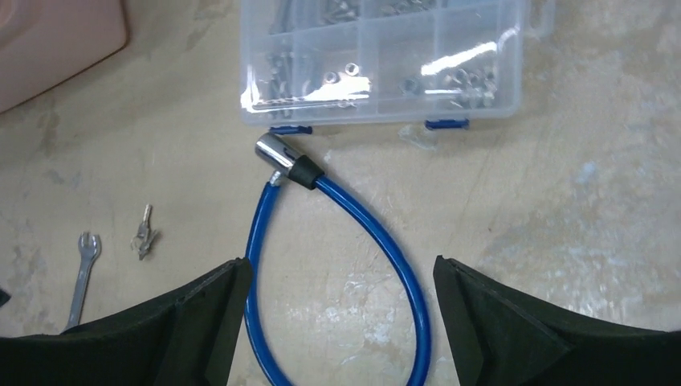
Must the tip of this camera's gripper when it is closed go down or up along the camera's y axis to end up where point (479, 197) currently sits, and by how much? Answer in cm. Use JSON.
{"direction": "up", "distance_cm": 2.6}

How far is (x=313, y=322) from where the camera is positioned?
1.019 feet

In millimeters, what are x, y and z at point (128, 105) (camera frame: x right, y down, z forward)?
(-241, -101, 381)

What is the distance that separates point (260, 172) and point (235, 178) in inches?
1.15

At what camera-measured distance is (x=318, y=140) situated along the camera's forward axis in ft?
0.977

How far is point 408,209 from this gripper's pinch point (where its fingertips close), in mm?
135

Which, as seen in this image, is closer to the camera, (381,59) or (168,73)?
(381,59)

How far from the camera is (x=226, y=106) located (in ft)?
1.088

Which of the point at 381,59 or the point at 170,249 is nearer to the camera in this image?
the point at 381,59

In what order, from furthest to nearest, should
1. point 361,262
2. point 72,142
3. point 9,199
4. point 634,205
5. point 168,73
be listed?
point 9,199 → point 72,142 → point 168,73 → point 361,262 → point 634,205

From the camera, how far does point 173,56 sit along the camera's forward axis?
0.353 meters

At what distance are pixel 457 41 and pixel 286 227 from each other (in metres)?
0.201

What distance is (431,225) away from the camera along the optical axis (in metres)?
0.267

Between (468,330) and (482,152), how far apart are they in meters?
0.170

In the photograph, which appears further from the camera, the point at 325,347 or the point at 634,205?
the point at 325,347

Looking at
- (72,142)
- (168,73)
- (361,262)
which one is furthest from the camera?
(72,142)

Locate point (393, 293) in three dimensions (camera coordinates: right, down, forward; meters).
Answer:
(0.037, 0.077, 0.281)

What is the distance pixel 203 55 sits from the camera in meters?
0.338

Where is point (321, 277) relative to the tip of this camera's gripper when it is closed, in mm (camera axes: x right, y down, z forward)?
(-20, 44, 157)

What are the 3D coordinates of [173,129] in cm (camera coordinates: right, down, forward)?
(-17.9, -7.1, 35.9)

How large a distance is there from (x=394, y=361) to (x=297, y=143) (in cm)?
20.0

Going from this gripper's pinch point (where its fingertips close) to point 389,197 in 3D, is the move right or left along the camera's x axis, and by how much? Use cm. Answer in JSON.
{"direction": "right", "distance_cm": 3.5}

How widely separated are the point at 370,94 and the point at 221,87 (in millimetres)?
171

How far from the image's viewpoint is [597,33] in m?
0.220

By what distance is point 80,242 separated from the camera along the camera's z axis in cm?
42.2

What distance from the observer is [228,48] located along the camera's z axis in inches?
12.87

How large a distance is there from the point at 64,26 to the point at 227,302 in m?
0.345
